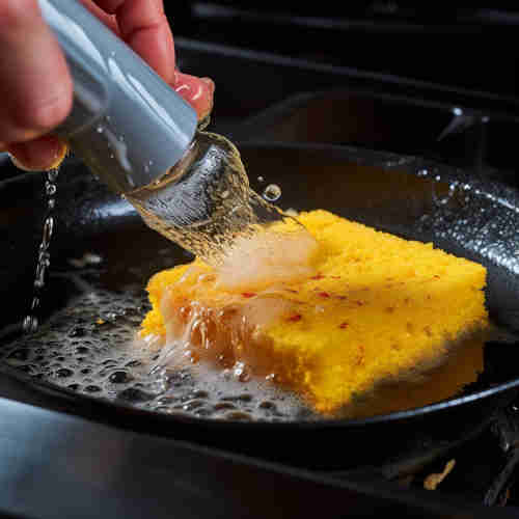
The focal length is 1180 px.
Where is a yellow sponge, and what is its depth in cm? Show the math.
Position in the image: (330, 313)
Opposite edges: (140, 332), (483, 301)
Apparent span = sqrt((483 - 140)^2 + (332 - 301)^2) = 344 px
True span ≈ 11.0 cm
Distance = focal length * true span / apparent span = 1180 * 11.0 / 344 = 37.7 cm
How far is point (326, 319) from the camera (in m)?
0.37
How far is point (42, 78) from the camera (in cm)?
28.5
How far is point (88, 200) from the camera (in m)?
0.47
